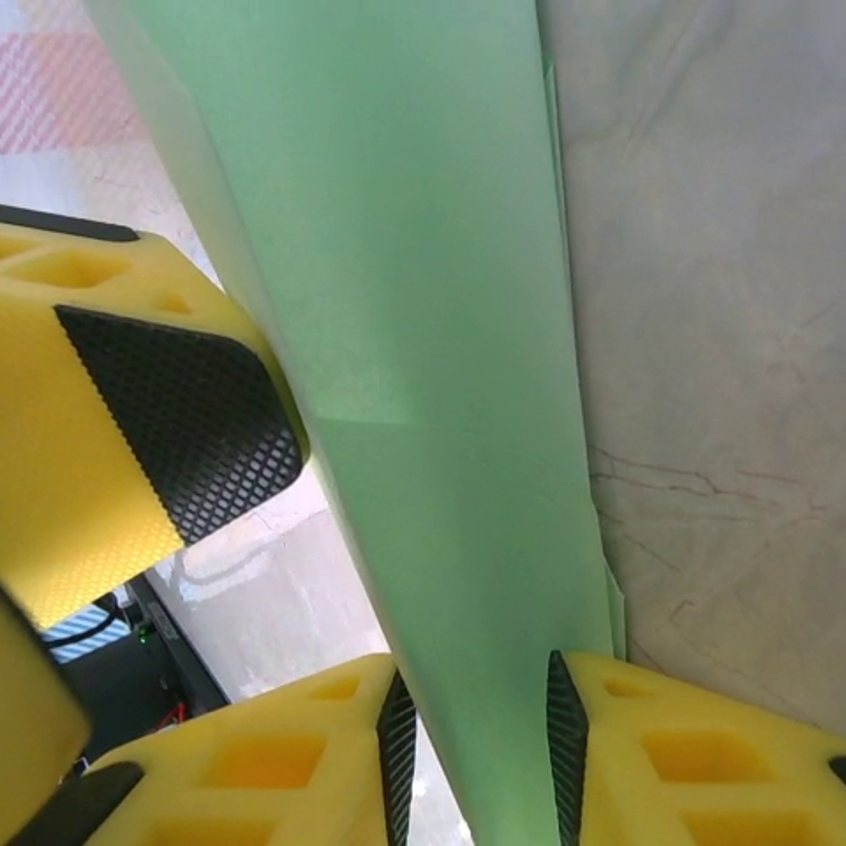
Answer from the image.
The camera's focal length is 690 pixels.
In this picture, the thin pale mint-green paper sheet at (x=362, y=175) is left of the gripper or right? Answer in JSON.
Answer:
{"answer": "left"}
